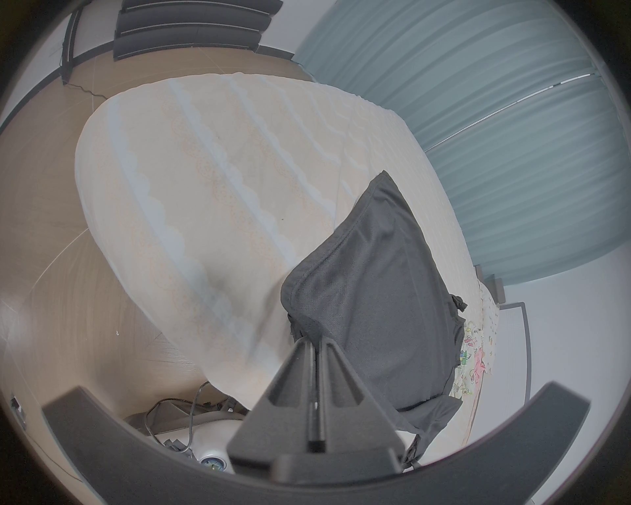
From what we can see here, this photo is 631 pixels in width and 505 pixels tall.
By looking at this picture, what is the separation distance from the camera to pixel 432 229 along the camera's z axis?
0.47 m

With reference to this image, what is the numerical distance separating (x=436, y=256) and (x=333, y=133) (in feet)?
1.41

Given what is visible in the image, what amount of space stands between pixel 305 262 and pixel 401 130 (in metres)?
0.98

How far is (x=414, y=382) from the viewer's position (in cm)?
22.1

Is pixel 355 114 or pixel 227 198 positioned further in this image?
pixel 355 114

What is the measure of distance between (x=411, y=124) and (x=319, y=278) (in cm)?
167.2

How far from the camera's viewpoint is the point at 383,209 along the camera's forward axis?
27.1 centimetres

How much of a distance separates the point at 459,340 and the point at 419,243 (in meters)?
0.40

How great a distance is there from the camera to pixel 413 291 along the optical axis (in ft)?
0.87

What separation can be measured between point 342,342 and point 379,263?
4.64 inches

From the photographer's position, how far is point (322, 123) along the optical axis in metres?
0.26

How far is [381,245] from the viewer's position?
0.23 meters

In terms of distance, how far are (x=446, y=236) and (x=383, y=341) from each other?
2.108 feet

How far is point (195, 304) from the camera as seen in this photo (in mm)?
107

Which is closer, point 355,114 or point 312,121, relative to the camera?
point 312,121

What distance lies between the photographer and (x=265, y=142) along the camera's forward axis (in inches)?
6.87

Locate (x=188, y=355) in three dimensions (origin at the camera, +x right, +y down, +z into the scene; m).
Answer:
(-0.102, 0.083, 0.106)

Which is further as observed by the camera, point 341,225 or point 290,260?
point 341,225

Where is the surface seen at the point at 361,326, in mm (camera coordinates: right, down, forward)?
(52, 82, 178)

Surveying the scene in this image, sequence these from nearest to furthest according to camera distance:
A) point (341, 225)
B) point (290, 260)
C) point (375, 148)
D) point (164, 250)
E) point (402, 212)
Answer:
point (164, 250) → point (290, 260) → point (341, 225) → point (402, 212) → point (375, 148)

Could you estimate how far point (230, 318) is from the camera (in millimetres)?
117

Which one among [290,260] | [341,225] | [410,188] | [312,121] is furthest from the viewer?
[410,188]

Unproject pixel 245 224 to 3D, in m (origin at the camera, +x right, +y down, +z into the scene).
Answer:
(-0.059, -0.025, 0.141)
